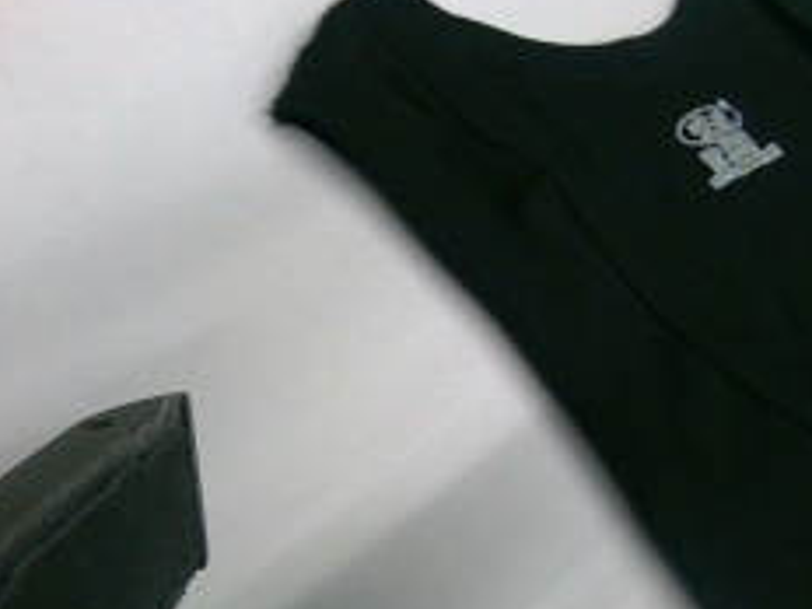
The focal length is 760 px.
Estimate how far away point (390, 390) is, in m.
0.150
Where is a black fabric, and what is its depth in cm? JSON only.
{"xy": [764, 327], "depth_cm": 18.0}
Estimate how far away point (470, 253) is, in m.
0.163
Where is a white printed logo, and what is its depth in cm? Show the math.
Position in the image: (733, 155)
Opposite edges: (701, 107), (748, 169)
Size in the image = sqrt((748 - 701)^2 + (169 - 107)^2) = 78 px
Actual size: about 2.1 cm
Distance from the camera = focal length * actual size / size in the image = 760 * 2.1 / 78 = 20.5 cm
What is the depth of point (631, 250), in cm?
17.7
